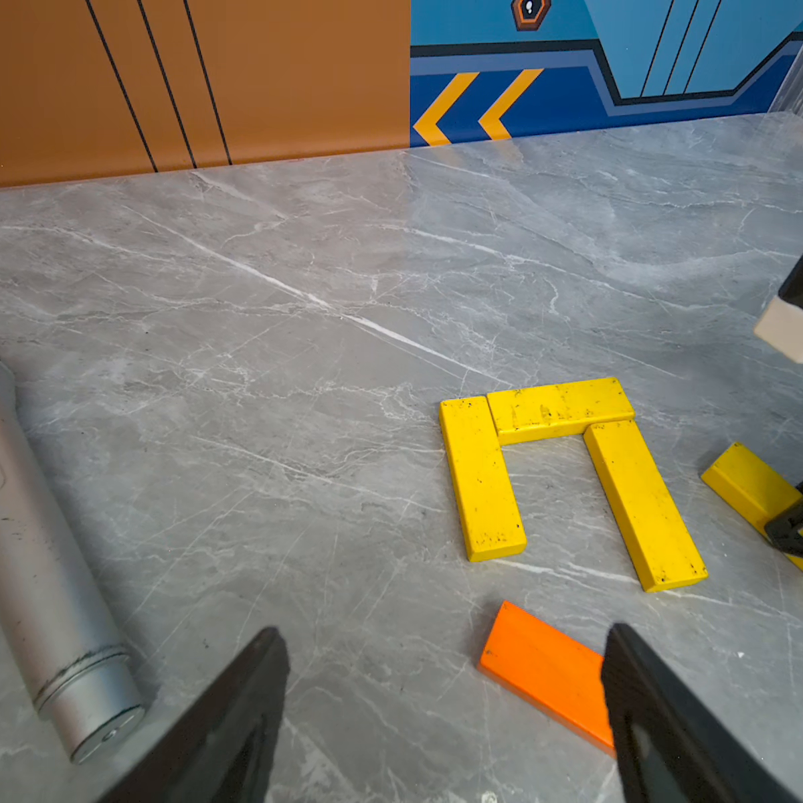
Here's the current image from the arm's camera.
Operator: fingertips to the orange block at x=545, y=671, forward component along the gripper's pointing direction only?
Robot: Still 6.1 centimetres.
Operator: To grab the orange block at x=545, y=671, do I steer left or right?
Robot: Going by the photo, right.
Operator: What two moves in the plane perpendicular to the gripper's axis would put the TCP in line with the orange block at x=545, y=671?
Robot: It's 4.2 centimetres right and 10.2 centimetres down.
